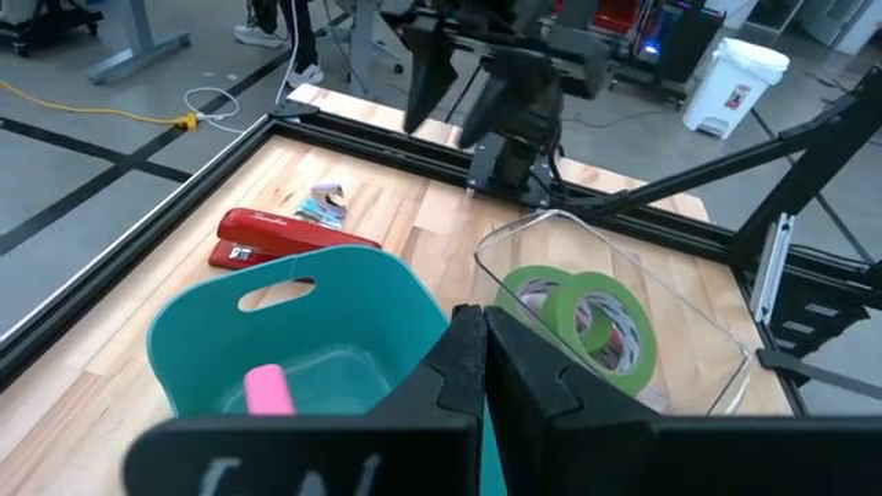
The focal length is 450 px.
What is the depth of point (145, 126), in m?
2.038
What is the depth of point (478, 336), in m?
0.087
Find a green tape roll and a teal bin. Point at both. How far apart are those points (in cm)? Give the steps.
Green tape roll: pixel (616, 309), depth ~ 45.0 cm
Teal bin: pixel (350, 335), depth ~ 41.2 cm
Gap in the image plane ~ 26.1 cm
Depth gap = 45.0 - 41.2 = 3.8 cm
Total distance = sqrt(gap in the image plane**2 + depth gap**2) = sqrt(26.1**2 + 3.8**2) = 26.4 cm
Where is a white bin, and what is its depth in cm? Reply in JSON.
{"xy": [749, 66], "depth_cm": 304.8}
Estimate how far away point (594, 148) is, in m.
2.816
